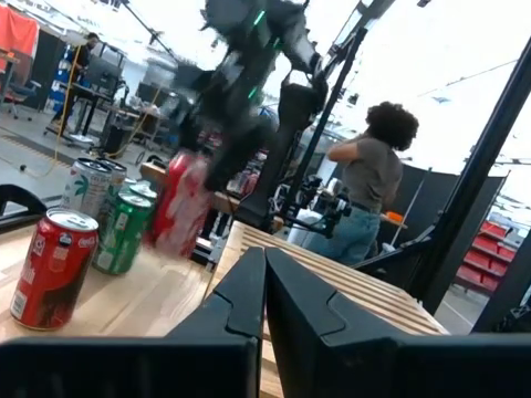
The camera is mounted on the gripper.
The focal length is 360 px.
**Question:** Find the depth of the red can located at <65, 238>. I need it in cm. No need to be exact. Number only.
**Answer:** 38

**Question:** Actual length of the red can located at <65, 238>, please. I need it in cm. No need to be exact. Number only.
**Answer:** 13

